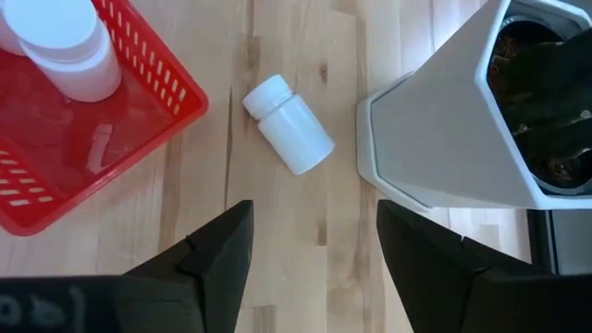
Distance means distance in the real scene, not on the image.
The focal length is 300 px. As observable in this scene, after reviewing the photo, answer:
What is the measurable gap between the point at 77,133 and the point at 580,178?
0.320 meters

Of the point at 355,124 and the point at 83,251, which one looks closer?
the point at 83,251

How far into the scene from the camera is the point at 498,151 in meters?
0.156

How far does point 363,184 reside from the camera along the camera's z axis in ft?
0.907

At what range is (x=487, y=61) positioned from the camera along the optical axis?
0.153 metres

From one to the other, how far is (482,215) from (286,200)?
0.231 meters

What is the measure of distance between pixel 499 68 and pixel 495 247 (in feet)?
0.750

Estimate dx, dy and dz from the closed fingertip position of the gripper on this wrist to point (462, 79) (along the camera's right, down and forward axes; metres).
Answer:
(0.078, -0.064, 0.048)

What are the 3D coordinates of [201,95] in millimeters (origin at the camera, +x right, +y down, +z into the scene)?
(-54, -40, 174)

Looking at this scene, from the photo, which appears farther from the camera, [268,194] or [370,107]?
[370,107]

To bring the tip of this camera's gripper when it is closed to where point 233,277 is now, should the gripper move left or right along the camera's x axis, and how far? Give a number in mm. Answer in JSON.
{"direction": "left", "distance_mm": 27}

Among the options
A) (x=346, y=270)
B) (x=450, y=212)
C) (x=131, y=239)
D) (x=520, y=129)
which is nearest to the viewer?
(x=520, y=129)

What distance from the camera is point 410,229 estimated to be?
0.082 m

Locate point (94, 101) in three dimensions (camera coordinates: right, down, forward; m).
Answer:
(-0.134, -0.043, 0.200)

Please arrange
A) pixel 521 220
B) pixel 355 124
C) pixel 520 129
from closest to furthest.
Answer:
pixel 520 129 < pixel 355 124 < pixel 521 220

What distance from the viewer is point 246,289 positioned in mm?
224

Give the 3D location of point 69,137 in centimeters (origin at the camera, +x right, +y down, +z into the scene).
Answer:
(-14.6, -1.8, 19.4)

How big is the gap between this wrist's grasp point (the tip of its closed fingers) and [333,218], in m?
0.155

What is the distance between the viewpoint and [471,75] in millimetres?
153

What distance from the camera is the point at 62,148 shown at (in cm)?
19.2

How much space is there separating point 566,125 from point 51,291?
0.682 ft

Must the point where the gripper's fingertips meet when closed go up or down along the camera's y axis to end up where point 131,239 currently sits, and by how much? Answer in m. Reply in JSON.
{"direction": "down", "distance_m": 0.031}

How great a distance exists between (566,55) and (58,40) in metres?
0.251

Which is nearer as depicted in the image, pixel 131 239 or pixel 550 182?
pixel 550 182

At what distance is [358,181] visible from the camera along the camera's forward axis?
27.5 centimetres

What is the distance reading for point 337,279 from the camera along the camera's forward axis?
0.832 ft

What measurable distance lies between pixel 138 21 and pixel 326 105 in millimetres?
160
